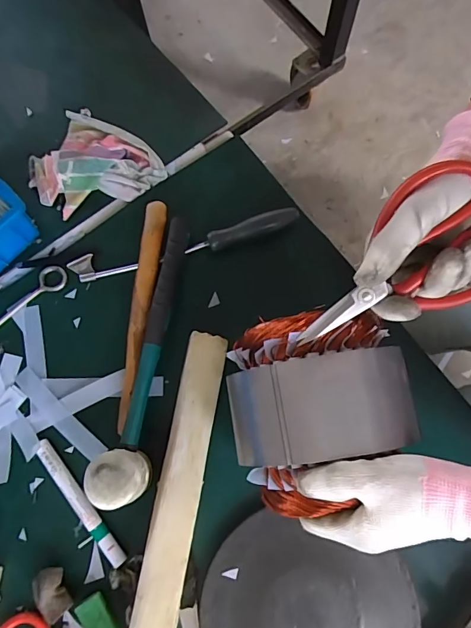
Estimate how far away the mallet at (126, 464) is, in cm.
40.5
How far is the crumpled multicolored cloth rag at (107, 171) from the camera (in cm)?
47.3
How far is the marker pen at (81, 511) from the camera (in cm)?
40.4
